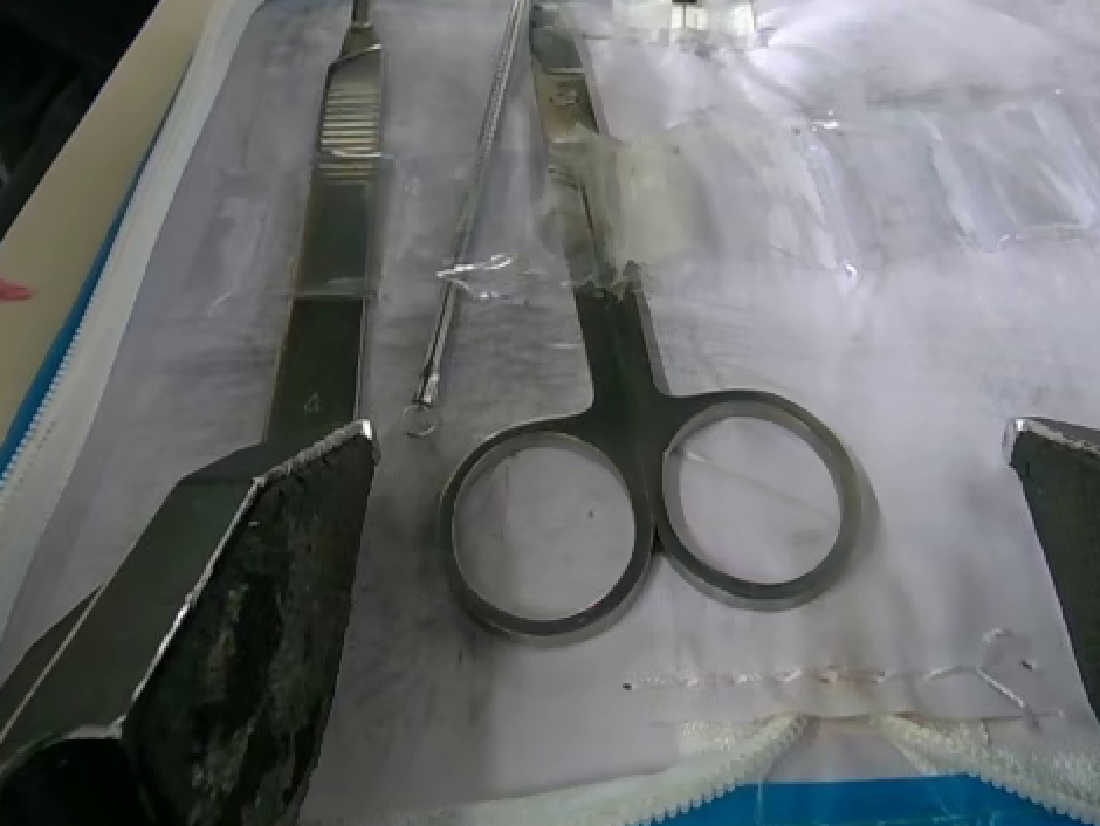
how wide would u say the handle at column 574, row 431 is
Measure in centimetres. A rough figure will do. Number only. 2
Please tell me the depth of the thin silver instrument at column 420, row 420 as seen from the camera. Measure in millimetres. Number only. 108
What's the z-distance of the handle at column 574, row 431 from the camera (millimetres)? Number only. 107
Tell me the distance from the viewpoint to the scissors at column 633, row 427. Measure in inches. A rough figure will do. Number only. 4
